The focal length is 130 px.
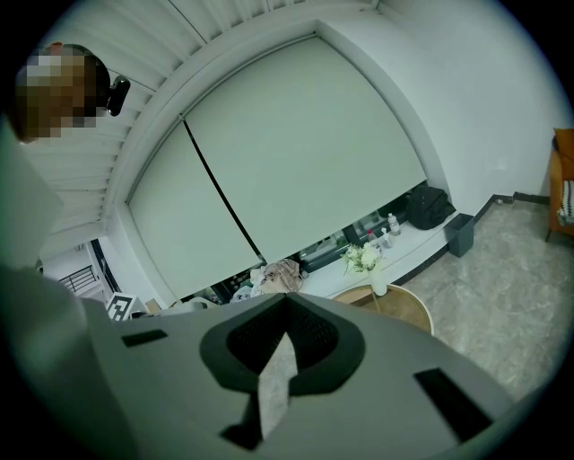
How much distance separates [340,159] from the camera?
3.224 feet

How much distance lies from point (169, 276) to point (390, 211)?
120.53 inches

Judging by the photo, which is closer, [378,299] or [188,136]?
[378,299]

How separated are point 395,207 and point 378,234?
0.416 metres

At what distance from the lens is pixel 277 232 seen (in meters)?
1.190

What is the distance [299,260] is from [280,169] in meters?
0.999

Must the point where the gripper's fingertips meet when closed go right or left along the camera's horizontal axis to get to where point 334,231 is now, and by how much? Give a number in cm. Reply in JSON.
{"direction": "right", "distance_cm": 41.3}

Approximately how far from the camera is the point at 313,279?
1.190 metres

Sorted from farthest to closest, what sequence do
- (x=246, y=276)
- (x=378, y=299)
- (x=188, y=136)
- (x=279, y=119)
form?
(x=246, y=276) > (x=188, y=136) > (x=279, y=119) > (x=378, y=299)

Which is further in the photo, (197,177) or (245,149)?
(197,177)

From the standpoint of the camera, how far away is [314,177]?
1.045m

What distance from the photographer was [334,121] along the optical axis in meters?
0.917

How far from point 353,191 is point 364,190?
95 mm

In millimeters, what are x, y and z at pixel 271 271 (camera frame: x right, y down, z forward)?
(-131, 390, 1144)

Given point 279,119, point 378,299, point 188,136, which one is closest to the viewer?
point 378,299

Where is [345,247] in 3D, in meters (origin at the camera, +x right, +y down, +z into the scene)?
(0.595, 0.205, 1.285)

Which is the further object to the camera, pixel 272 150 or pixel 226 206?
pixel 226 206

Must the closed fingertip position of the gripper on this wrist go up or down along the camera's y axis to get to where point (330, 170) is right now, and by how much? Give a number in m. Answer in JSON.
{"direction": "up", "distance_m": 0.508}

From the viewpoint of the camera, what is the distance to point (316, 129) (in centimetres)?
95.6

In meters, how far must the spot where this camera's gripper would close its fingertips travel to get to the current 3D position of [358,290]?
0.832

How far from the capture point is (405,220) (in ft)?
3.549

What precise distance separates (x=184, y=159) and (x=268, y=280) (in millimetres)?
1508

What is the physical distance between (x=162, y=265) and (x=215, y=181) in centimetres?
157.7

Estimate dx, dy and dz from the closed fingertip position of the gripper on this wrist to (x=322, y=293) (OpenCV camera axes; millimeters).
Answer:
(303, 491, 922)

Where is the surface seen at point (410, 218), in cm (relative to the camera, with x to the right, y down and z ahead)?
(114.3, -7.6, 99.3)

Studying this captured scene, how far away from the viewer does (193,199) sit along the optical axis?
4.075 ft

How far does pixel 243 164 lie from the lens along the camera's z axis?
110.3 cm
